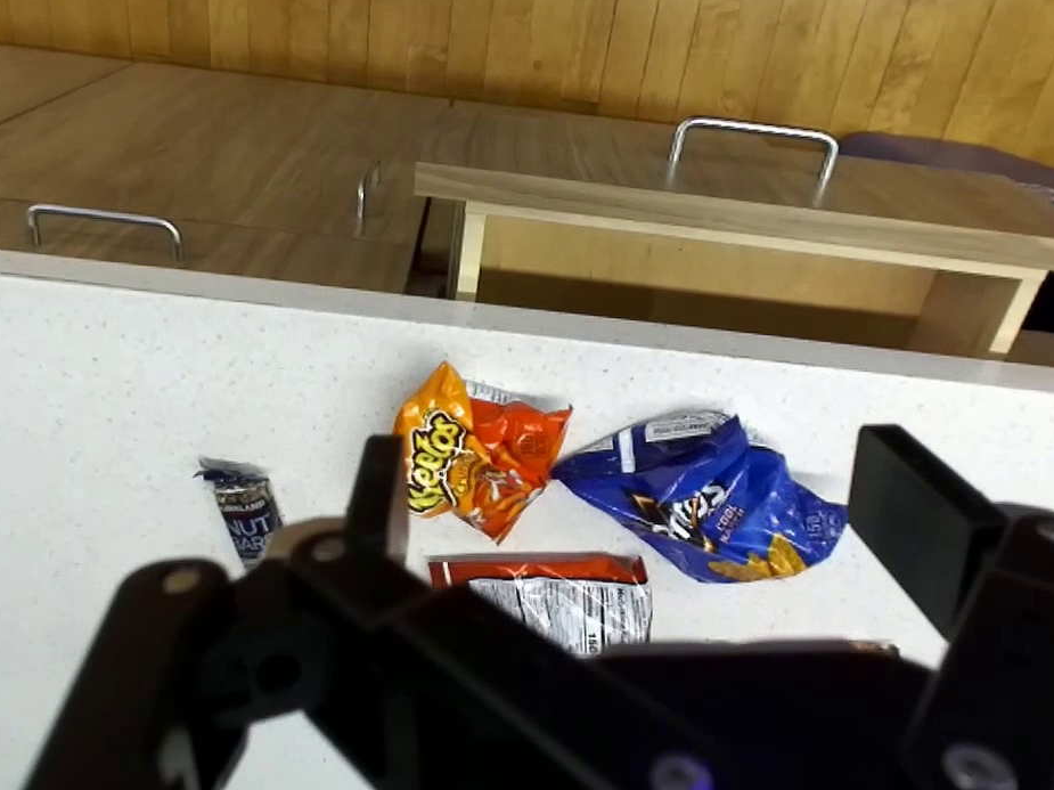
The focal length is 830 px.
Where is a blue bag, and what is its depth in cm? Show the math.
Position in the image: (696, 486)
Edge pixels: (622, 431), (808, 566)
Span in the image = √((808 - 622)² + (566 - 431)²) = 230 px
True span ≈ 12.9 cm
Distance from the camera = focal length · true span / span in the image = 830 · 12.9 / 230 = 46.6 cm
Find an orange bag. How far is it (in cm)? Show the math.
Position in the image: (483, 444)
Edge pixels: (448, 510), (495, 389)
Span in the image = √((495 - 448)² + (510 - 389)²) = 130 px
True span ≈ 7.5 cm
Distance from the camera = focal length · true span / span in the image = 830 · 7.5 / 130 = 47.9 cm
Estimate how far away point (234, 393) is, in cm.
50.7
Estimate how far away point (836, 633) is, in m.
0.593
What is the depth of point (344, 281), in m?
0.593
